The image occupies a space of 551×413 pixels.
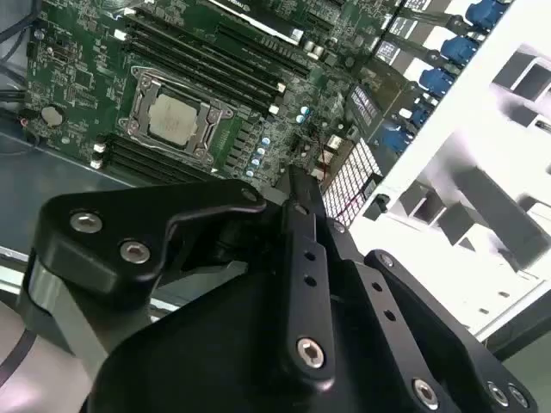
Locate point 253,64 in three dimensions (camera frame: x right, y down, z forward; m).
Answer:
(-0.019, -0.129, 0.312)

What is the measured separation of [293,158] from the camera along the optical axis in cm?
36.1

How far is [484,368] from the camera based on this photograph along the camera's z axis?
84mm

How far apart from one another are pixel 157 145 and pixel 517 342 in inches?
83.95

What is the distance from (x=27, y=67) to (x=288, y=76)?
0.829 ft

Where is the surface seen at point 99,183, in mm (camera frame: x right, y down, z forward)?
(-187, -22, 362)

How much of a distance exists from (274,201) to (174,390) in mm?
82

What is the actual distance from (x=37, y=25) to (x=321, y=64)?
0.26 m

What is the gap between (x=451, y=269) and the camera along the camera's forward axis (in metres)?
0.46

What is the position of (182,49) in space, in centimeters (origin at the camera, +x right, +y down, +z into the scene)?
(-8.4, -14.1, 30.7)

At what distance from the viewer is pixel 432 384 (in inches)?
2.67

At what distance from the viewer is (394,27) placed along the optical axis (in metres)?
0.28

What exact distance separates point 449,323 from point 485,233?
1.262 feet

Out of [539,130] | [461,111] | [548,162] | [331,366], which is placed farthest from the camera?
[548,162]

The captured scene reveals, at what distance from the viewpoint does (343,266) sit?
104 millimetres

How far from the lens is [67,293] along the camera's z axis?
0.07 meters

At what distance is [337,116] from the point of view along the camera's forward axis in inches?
13.18

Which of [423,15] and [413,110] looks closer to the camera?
[413,110]

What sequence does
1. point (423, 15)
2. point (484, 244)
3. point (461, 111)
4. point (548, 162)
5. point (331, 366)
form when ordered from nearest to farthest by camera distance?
1. point (331, 366)
2. point (461, 111)
3. point (423, 15)
4. point (548, 162)
5. point (484, 244)

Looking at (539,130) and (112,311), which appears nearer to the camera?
(112,311)

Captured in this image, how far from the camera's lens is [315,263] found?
0.09m

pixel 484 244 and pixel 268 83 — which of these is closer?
pixel 268 83
